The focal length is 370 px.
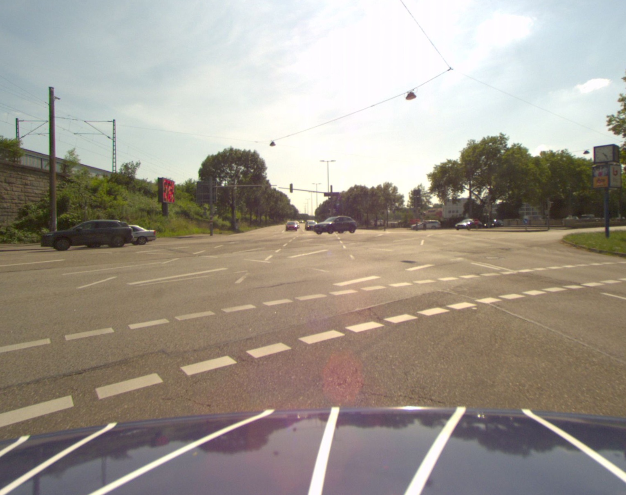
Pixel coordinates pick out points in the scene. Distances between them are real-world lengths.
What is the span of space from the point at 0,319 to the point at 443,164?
69023 millimetres

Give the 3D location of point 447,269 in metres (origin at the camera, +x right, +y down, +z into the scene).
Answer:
(4.18, 0.64, 11.24)

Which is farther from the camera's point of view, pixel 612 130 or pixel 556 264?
pixel 612 130

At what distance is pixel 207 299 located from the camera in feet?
25.9

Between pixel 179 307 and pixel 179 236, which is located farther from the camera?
pixel 179 236

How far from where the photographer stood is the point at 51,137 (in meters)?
28.4

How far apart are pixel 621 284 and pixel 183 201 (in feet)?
212

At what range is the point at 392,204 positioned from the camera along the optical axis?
253 ft

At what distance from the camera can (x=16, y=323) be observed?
255 inches

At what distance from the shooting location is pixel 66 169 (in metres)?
39.0

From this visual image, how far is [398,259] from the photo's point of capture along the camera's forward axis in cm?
1366

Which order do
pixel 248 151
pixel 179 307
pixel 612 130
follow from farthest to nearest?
pixel 248 151, pixel 612 130, pixel 179 307

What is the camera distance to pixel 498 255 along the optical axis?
586 inches

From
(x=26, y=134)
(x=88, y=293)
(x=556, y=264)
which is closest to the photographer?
(x=88, y=293)

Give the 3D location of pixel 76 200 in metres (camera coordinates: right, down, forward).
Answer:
(-20.81, -4.30, 34.23)

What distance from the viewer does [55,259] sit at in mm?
16479

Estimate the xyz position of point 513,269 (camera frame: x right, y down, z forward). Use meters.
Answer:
(6.04, 0.65, 10.84)

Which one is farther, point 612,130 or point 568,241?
point 612,130

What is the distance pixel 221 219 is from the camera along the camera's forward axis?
6721cm

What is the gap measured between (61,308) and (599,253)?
61.2 ft

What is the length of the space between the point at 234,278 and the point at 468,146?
7489 centimetres

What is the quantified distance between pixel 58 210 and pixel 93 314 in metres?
31.3

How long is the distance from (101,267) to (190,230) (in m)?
29.9
